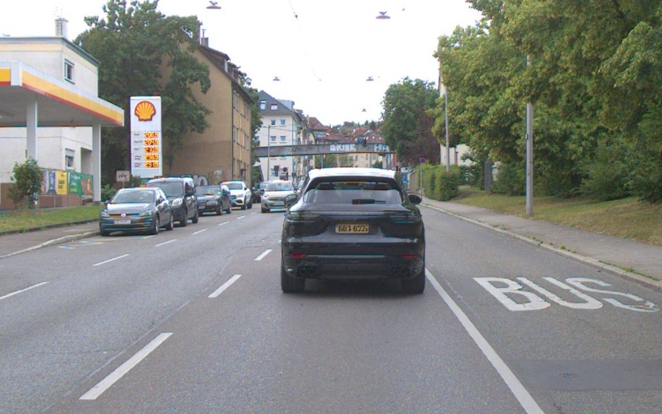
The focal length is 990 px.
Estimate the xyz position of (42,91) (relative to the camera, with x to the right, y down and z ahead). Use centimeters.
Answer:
(-1135, -433, 3967)

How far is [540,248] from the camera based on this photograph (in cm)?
2242

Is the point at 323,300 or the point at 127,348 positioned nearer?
the point at 127,348

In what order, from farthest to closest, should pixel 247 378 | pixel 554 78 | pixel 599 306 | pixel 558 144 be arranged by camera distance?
pixel 558 144
pixel 554 78
pixel 599 306
pixel 247 378

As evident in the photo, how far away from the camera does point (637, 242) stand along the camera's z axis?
2126 centimetres

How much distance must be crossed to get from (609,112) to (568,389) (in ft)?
86.8

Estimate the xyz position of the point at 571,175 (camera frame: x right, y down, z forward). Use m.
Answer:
(11.27, -1.40, 45.92)

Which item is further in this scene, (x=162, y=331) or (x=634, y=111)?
(x=634, y=111)

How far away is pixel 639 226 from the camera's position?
2432 cm

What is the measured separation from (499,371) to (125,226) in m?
24.6

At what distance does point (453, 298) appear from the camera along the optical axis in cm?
1302

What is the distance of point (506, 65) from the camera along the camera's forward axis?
42.2 m

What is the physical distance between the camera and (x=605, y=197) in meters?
36.9

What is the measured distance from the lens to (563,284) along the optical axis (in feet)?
48.4

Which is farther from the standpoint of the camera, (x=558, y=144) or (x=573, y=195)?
(x=573, y=195)

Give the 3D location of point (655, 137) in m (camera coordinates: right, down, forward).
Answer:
(8.77, -1.78, 26.42)

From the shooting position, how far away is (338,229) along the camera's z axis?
12466 millimetres

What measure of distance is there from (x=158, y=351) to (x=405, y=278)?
4.82 m

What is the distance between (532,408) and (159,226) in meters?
26.2

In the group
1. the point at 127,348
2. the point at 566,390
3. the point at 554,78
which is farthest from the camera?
the point at 554,78

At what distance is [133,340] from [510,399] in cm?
430

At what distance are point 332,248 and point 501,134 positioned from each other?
30.1 metres

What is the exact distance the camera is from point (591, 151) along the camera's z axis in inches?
1522
